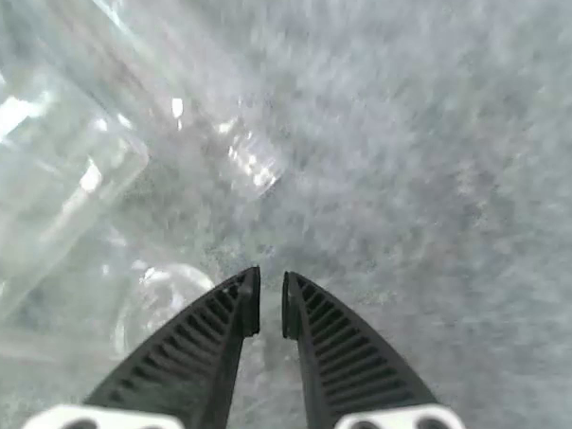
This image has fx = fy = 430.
What's the z-distance of the spot at (x=211, y=345) from the camera? (in cm)
about 10.0 cm
Let me know the depth of the spot at (x=533, y=95). (in cm)
about 17.3 cm
Estimate how far from the lens the spot at (x=187, y=24) is. (in cm)
about 17.1 cm
depth from camera for the spot at (x=399, y=300)
(in cm)
about 15.7 cm
I want to know how far the spot at (x=437, y=34) is from the camera. (in cm)
about 17.5 cm
